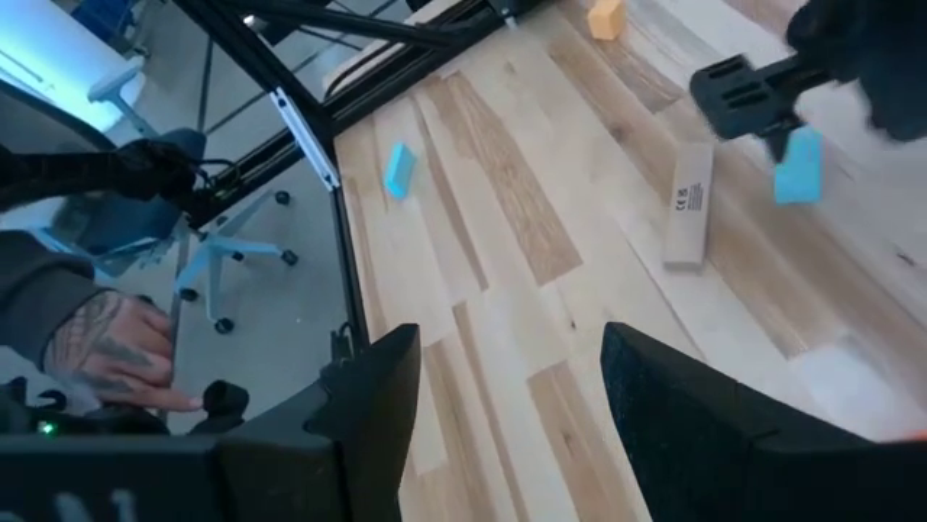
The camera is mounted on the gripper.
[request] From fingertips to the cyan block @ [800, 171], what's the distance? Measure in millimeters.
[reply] Something like 369 millimeters.
